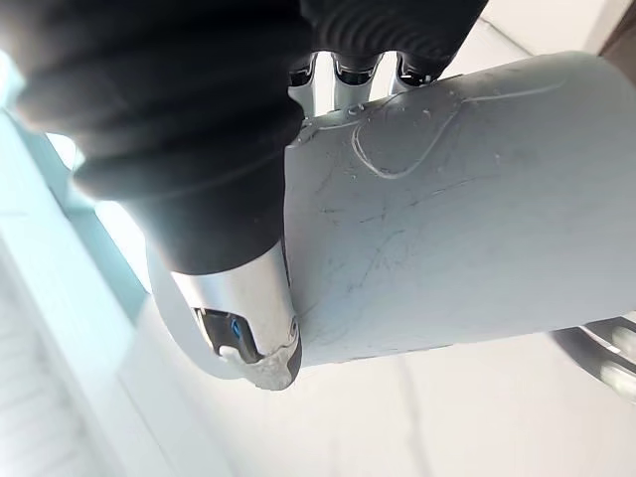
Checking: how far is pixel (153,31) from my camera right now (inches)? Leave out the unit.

1.4

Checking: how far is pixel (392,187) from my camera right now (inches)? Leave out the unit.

3.3

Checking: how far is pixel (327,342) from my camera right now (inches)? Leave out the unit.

3.6

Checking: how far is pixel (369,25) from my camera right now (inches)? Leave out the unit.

2.4

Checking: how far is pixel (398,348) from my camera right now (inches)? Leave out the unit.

3.8

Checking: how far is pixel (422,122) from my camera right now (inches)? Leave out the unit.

3.4

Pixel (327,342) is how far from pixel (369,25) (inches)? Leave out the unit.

3.1

